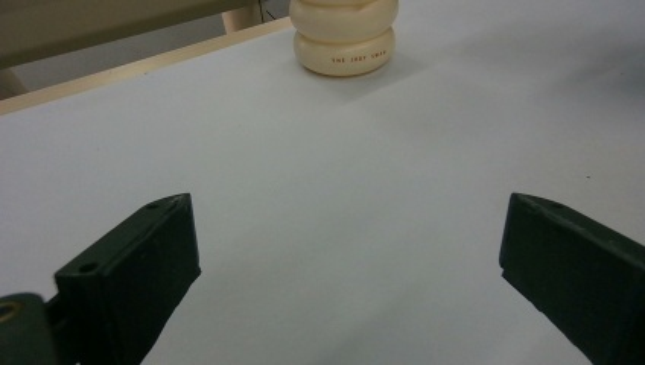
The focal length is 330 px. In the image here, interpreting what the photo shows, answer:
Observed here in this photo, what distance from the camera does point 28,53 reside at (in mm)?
1248

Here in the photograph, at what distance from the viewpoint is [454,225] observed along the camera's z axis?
19.6 centimetres

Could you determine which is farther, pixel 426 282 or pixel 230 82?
pixel 230 82

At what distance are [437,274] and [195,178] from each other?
0.173 meters

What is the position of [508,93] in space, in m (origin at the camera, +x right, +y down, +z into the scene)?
(0.165, -0.079, 0.291)

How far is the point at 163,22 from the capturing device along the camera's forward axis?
1436 mm

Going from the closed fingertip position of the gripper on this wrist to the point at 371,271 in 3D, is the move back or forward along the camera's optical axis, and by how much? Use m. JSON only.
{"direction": "forward", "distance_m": 0.065}

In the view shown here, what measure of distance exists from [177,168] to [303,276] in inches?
5.31

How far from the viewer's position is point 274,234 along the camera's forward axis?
199 millimetres

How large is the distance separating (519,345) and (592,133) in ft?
0.619

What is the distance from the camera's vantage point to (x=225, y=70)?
35.5 cm

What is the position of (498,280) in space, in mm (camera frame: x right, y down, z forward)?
(91, 51, 170)

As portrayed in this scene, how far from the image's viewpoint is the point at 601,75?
303 millimetres

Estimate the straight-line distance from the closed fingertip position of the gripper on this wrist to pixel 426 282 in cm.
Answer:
8.6

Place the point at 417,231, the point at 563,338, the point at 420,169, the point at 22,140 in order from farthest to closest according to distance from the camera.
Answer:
the point at 22,140, the point at 420,169, the point at 417,231, the point at 563,338

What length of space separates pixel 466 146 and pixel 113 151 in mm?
278

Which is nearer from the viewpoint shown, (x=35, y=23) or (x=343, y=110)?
(x=343, y=110)

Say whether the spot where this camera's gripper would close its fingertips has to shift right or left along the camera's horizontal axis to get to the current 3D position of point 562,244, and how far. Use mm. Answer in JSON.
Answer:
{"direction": "right", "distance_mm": 45}

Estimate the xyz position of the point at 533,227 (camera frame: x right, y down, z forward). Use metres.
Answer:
(0.053, 0.011, 0.083)

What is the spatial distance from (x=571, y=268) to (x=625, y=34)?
0.439 metres

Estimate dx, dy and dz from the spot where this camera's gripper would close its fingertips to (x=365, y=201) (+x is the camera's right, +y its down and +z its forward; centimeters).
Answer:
(1.8, 0.5, 10.0)

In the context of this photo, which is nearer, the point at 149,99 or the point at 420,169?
the point at 420,169

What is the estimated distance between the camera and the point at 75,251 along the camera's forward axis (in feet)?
0.651

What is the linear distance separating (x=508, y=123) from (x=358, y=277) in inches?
7.19

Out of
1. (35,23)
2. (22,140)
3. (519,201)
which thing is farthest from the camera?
(35,23)

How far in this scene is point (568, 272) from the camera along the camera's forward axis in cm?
7.3

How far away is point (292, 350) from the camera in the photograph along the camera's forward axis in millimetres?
152
